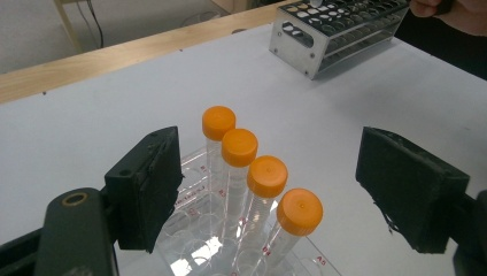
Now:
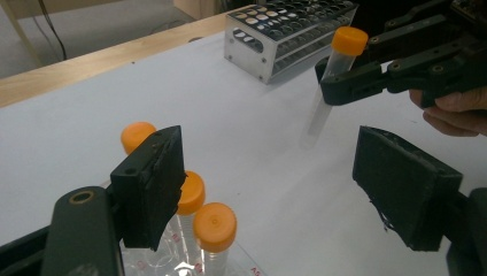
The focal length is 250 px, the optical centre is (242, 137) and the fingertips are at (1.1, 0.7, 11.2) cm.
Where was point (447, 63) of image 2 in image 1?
out of view
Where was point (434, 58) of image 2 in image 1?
out of view
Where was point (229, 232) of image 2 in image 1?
[316, 218]
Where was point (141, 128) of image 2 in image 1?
[222, 112]
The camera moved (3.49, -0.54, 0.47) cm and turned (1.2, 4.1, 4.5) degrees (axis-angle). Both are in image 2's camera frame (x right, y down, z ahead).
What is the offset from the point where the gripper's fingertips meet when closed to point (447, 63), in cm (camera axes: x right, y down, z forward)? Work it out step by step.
Match in image 1: out of view, so can't triangulate
Depth: about 14.7 cm
Right of the camera: about 12.2 cm
Down from the camera: about -4.4 cm
From the fingertips = (right, down, depth) - fingertips = (12.2, -4.4, 14.7) - (1.1, 0.7, 11.2) = (11.1, -5.1, 3.5) cm
If I closed now, would that point be between the fingertips? no
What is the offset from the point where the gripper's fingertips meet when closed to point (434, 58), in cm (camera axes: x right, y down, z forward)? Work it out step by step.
Match in image 1: out of view, so can't triangulate
Depth: about 14.9 cm
Right of the camera: about 11.6 cm
Down from the camera: about -4.8 cm
From the fingertips = (right, down, depth) - fingertips = (11.6, -4.8, 14.9) - (1.1, 0.7, 11.2) = (10.5, -5.5, 3.7) cm
If I closed now, would that point be between the fingertips? no
